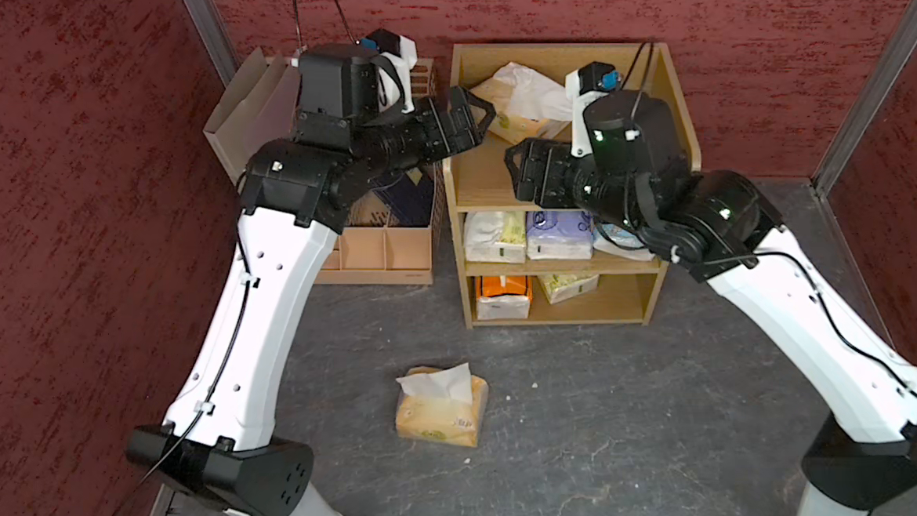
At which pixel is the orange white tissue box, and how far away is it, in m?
(501, 298), 0.945 m
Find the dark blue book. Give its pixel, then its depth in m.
(407, 206), 1.064 m
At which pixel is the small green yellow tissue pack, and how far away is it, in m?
(575, 285), 0.989 m
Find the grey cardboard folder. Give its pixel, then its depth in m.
(221, 132), 0.869 m
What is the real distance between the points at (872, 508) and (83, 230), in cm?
91.4
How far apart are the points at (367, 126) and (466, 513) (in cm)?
57.5
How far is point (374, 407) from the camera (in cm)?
91.2
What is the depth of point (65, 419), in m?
0.686
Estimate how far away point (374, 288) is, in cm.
105.5
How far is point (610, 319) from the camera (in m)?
0.995
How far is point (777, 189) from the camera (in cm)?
122.8
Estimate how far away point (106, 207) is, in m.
0.759
